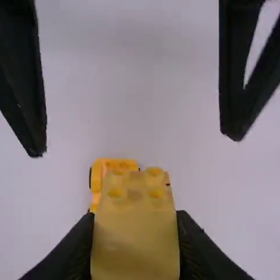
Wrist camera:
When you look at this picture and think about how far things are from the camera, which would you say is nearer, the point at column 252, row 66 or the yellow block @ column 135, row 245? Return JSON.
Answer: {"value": "yellow block @ column 135, row 245"}
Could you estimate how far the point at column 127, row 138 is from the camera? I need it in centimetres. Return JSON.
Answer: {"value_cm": 30.6}
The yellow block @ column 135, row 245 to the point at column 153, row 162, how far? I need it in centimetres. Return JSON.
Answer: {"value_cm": 22.4}
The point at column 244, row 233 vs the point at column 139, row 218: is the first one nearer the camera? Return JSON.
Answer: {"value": false}
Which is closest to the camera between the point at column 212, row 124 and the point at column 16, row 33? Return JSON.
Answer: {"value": "point at column 16, row 33"}
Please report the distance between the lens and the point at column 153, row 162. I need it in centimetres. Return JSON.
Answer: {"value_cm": 30.3}
